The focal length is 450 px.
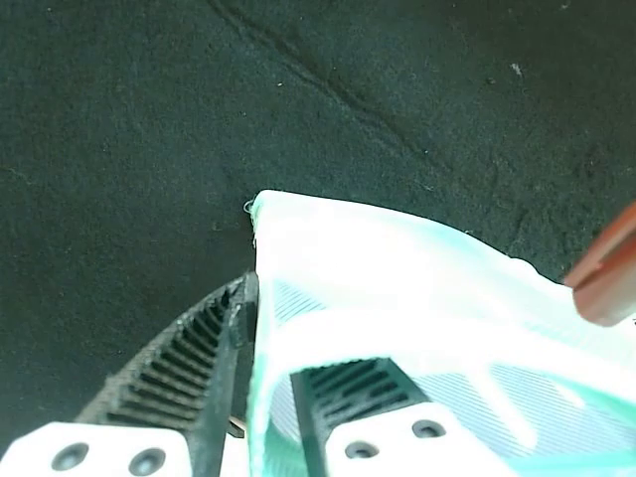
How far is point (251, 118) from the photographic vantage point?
0.267m

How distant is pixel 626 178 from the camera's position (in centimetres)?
23.1

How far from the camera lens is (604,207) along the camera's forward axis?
234 millimetres

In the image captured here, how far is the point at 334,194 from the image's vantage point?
0.873 ft

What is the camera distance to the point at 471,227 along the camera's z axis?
9.84 inches

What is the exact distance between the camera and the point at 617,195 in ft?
0.763
